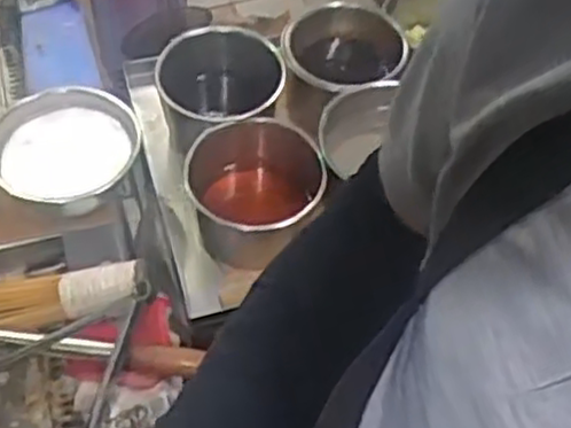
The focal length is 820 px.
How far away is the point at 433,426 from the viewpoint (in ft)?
1.187

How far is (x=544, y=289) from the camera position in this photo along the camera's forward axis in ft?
0.952

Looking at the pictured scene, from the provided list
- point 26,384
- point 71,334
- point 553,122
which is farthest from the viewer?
point 26,384

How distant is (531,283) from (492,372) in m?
0.038

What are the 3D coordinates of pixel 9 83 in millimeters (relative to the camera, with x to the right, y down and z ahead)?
(-390, -185, 1140)

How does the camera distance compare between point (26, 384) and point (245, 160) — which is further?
point (245, 160)

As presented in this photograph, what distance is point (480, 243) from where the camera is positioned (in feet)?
1.065

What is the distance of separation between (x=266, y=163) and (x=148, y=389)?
0.988 ft

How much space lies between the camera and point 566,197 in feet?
0.942

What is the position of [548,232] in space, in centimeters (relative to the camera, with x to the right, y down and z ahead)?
(9.2, 0.6, 29.1)

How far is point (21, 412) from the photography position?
0.860m

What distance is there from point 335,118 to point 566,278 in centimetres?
67.2

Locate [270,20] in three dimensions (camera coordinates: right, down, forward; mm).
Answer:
(-41, -516, 2164)

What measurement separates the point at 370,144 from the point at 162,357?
0.382 meters

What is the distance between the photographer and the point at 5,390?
2.938ft

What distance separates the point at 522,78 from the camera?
0.307 m

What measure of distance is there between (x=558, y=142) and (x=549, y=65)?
0.029m

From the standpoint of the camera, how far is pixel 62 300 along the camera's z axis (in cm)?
81.8

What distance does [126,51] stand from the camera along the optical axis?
1.896m

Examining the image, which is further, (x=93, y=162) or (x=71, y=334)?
(x=93, y=162)

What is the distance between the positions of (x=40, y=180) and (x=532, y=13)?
753mm

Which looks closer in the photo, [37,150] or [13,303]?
[13,303]

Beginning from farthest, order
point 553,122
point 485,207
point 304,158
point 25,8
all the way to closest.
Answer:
point 25,8 → point 304,158 → point 485,207 → point 553,122
